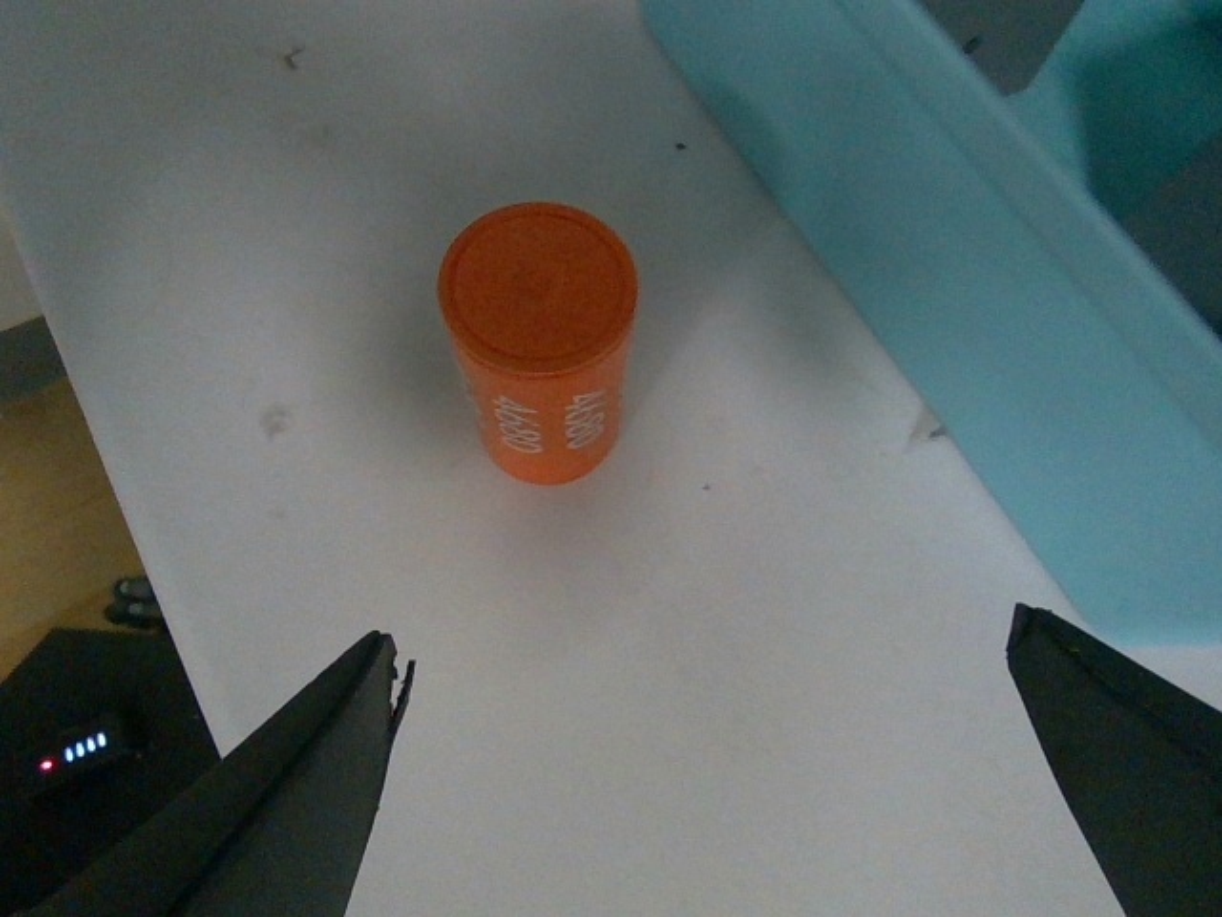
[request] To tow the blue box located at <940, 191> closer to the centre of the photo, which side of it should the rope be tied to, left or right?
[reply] left
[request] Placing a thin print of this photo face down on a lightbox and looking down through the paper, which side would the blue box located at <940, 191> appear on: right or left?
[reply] left
